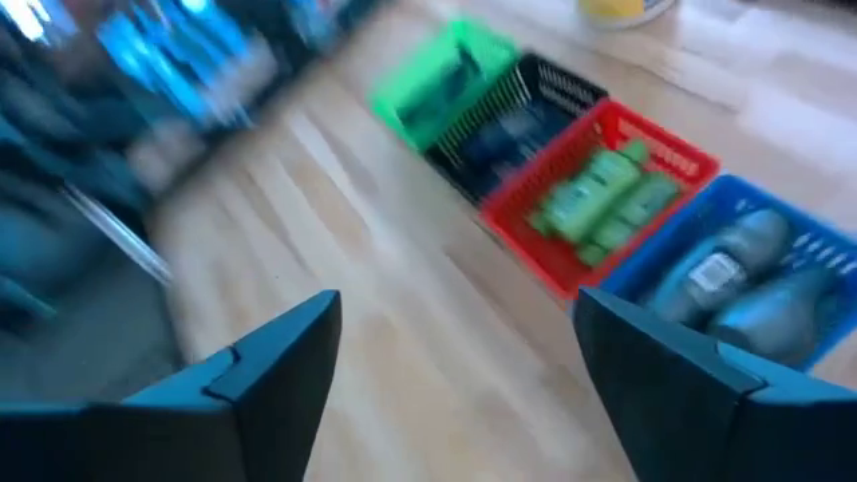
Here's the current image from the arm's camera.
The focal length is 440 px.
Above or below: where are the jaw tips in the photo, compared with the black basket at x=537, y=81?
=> below
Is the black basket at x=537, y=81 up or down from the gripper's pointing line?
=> up
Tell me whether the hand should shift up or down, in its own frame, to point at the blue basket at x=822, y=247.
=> down
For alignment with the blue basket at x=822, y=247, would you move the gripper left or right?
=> right
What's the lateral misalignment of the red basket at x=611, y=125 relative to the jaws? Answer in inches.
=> right 5.9 inches
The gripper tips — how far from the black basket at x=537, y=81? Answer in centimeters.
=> ~41.2 centimeters
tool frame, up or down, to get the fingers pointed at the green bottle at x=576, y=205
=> down
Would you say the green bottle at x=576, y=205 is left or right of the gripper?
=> right
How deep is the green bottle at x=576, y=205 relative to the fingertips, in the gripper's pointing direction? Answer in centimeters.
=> ~26.4 centimeters
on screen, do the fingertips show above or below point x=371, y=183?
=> below
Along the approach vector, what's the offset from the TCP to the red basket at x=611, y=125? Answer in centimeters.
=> ~29.6 centimeters
